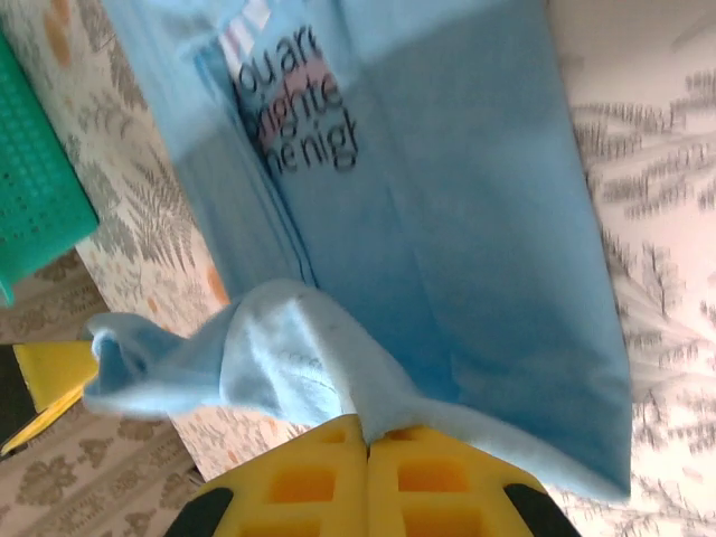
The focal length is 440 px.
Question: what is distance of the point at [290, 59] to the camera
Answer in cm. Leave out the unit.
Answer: 19.4

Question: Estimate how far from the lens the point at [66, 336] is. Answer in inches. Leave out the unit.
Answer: 24.9

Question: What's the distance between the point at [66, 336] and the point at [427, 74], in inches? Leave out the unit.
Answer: 26.8

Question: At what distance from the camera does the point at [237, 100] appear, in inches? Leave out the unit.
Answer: 9.0

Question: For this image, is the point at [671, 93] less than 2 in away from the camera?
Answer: no

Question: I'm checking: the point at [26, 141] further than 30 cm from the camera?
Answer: yes

